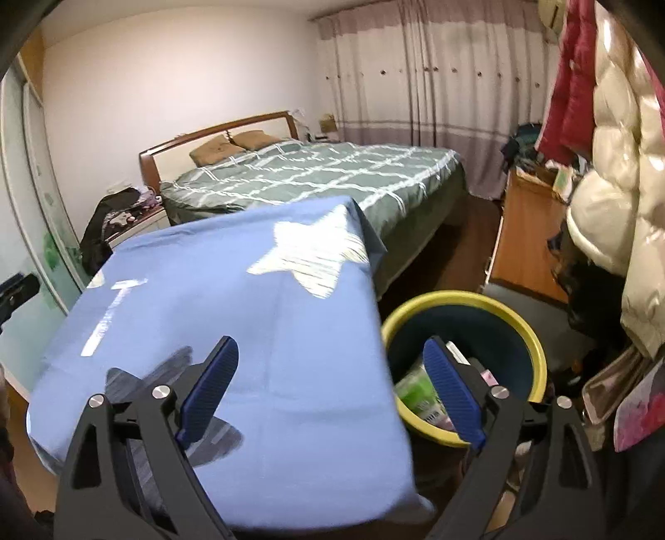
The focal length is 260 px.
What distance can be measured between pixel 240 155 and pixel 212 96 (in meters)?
0.865

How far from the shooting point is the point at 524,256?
60.7cm

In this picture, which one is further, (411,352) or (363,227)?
(363,227)

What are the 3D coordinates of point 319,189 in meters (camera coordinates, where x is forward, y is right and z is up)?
(1.218, -0.047, 0.407)

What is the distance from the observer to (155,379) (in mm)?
228

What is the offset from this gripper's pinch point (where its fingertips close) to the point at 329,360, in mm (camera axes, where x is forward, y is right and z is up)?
(111, -1, -51)

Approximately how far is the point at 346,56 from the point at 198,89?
76.64 inches

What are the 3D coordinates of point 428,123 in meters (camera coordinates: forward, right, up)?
(2.433, 1.144, 1.722)

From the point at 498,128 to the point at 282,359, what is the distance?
2.974m

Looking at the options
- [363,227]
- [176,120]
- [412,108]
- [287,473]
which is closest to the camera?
[287,473]

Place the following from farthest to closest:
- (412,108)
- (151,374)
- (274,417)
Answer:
(412,108) → (151,374) → (274,417)

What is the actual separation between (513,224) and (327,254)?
2.685ft

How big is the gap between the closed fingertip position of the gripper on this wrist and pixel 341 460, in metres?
0.114

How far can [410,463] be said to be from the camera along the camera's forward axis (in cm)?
14.9

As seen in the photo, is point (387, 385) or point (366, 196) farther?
point (366, 196)

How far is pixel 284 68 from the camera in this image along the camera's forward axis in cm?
249.3

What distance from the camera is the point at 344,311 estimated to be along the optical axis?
295 mm

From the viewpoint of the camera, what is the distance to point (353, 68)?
2.543 meters

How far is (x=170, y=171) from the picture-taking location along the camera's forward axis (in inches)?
78.01

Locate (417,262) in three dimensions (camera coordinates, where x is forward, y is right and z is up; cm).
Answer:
(169.9, 61.0, 6.7)

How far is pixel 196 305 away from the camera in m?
0.331

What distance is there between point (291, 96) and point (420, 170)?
244.4 centimetres

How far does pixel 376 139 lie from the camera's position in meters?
2.949

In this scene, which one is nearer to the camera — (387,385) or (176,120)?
(387,385)

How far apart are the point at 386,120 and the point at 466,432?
337.4cm

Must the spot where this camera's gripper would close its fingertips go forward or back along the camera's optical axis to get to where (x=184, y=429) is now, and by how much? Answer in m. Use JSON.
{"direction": "back", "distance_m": 0.071}

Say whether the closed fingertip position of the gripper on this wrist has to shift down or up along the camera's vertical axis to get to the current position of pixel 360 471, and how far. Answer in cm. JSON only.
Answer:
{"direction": "down", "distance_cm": 11.5}
